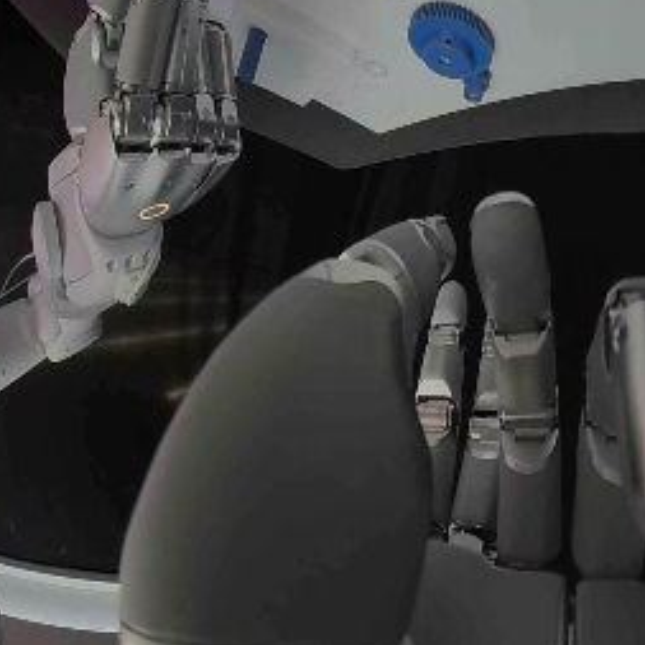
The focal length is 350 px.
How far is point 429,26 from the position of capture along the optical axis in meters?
0.187

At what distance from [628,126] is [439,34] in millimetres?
166

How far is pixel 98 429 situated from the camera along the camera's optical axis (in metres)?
1.092

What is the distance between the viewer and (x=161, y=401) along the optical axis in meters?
1.139

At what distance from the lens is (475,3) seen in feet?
0.534

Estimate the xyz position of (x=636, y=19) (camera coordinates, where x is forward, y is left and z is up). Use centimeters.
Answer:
(10.3, -15.6, 13.2)

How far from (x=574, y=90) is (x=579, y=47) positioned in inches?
2.22

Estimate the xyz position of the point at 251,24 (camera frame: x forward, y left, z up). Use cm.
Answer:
(25.6, 6.8, 20.4)

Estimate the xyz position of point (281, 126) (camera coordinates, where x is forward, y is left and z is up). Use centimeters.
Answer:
(59.4, 8.0, 28.4)

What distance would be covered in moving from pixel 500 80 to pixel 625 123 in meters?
0.108

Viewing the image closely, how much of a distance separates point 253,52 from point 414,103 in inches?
6.55

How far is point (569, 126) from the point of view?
233mm

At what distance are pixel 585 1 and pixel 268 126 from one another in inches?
22.94

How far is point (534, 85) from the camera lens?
0.670ft

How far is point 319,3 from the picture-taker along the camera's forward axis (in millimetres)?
223

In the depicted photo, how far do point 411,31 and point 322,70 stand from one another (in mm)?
124

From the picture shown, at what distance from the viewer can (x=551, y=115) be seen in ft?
0.774

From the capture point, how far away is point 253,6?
23.8cm

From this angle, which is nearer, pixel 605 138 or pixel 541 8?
pixel 541 8
